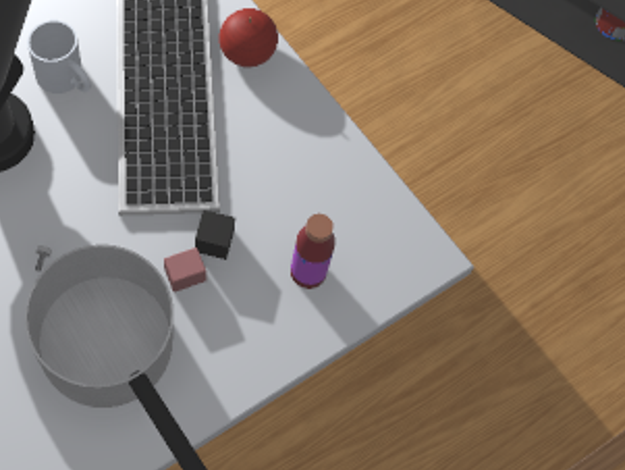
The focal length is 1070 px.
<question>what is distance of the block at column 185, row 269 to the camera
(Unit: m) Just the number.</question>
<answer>1.31</answer>
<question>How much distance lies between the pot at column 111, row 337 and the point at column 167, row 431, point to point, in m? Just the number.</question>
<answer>0.19</answer>
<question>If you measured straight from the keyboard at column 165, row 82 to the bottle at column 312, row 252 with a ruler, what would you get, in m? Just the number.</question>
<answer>0.35</answer>
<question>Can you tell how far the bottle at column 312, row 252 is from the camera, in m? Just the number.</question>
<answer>1.26</answer>
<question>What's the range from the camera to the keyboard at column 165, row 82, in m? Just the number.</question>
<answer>1.44</answer>
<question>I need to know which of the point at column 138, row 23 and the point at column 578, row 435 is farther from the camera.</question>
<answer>point at column 578, row 435</answer>
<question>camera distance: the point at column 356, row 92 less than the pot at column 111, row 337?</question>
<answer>No.</answer>
